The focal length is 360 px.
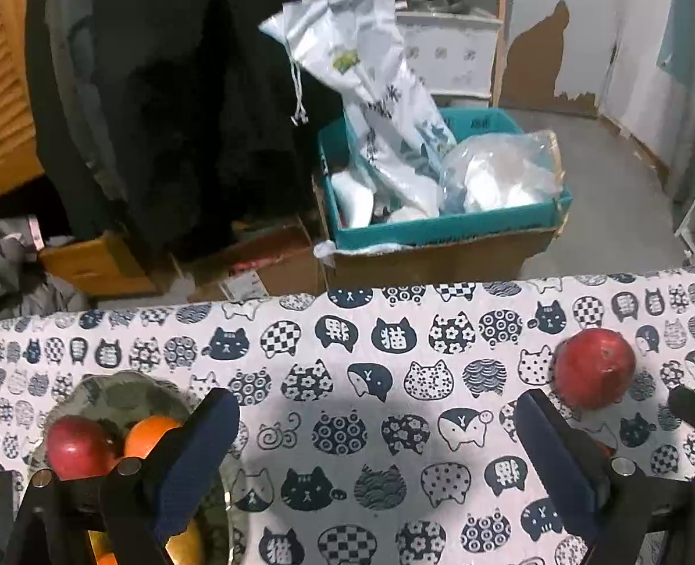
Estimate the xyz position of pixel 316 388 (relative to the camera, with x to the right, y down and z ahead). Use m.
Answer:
(-0.025, 0.083, 0.270)

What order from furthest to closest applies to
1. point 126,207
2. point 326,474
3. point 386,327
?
1. point 126,207
2. point 386,327
3. point 326,474

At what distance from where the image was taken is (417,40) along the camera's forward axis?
510 millimetres

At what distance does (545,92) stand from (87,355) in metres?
1.839

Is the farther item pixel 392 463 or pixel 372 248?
pixel 372 248

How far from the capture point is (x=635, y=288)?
0.299 meters

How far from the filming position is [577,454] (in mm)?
67

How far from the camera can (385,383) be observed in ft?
0.926

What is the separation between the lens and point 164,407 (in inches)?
11.27

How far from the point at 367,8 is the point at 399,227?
1.048 ft

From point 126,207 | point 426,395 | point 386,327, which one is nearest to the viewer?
point 426,395

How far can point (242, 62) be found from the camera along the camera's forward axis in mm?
407

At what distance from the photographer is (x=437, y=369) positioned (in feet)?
0.946

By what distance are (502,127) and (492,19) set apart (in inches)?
8.30

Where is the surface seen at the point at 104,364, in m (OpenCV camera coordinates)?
(-0.262, 0.085, 0.312)

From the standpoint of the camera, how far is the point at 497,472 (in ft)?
0.766

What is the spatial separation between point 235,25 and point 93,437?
48.6 centimetres

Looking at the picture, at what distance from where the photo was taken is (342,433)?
0.248 metres

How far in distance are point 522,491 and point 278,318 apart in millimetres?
256

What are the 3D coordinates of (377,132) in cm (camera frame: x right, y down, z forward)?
(3.7, -19.8, 44.1)

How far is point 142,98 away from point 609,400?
575 millimetres

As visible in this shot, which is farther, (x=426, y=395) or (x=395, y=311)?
(x=395, y=311)

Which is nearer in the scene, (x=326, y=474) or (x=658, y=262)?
(x=326, y=474)
